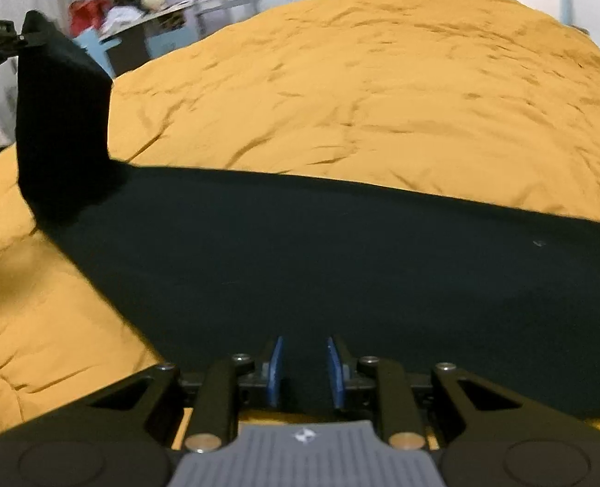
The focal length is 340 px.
- the spot at pixel (439,65) camera depth: 26.0 inches
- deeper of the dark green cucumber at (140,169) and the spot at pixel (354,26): Can't see any dark green cucumber
